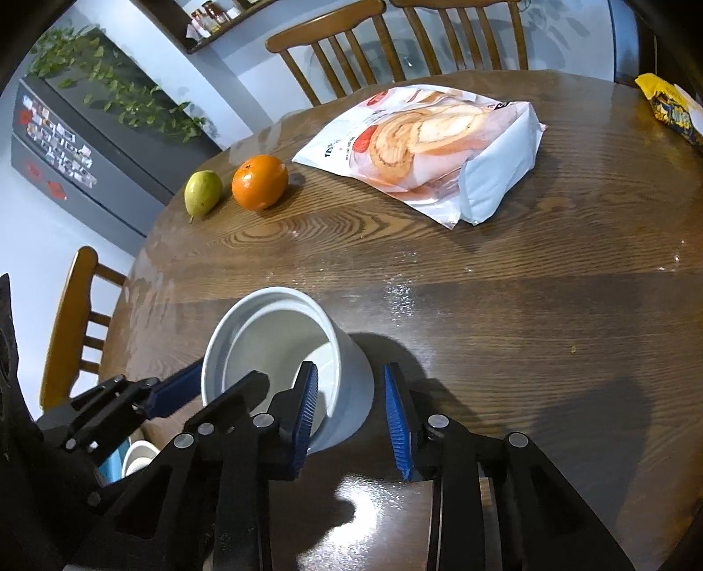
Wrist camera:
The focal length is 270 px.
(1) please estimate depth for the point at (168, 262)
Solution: 346 mm.
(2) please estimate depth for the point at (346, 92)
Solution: 820 mm.
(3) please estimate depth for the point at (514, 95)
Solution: 201 mm.
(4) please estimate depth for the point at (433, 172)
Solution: 136 mm.
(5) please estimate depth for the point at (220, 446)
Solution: 68 mm.
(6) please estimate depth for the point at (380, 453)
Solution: 137 mm.
